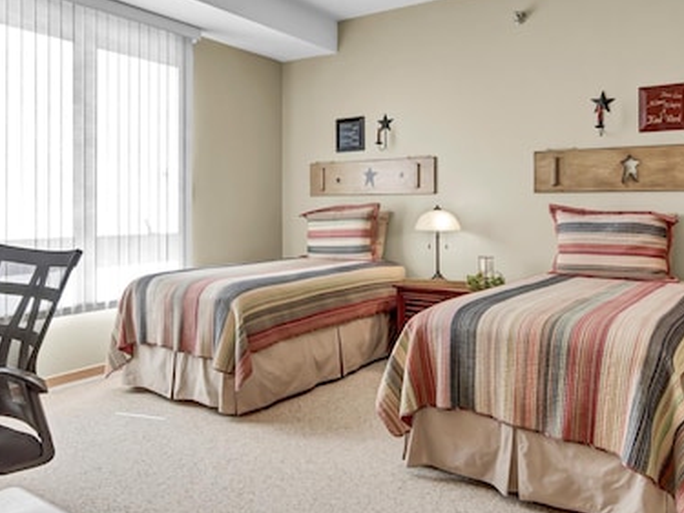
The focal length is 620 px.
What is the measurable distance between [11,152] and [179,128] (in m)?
1.35

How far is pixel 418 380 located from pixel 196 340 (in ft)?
4.65

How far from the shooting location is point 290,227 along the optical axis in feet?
18.8

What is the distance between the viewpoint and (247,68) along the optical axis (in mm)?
5329

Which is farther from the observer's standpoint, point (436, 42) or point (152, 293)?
point (436, 42)

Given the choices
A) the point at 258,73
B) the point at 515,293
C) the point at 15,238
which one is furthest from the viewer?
the point at 258,73

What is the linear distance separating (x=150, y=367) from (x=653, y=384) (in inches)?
109

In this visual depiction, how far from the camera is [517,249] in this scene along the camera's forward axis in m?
4.45

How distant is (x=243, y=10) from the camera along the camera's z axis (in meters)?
4.33

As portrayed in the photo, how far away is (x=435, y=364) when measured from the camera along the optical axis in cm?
260

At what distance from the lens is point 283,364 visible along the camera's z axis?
3658 millimetres

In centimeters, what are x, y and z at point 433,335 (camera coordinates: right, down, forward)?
(38, 32, 261)

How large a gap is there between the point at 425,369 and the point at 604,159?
7.40 ft

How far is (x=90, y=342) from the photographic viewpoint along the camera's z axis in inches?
167

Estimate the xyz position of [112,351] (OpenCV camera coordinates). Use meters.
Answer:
(-1.40, 0.57, 3.84)

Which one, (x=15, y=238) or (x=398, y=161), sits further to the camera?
(x=398, y=161)

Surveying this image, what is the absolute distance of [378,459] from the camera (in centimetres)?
286

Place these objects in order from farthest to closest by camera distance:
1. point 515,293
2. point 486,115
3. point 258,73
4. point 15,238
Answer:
1. point 258,73
2. point 486,115
3. point 15,238
4. point 515,293

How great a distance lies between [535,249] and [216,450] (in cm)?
258

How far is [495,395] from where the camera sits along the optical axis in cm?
245

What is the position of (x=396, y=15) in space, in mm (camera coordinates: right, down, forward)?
(444, -1961, 4953)

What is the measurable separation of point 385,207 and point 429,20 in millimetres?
1515
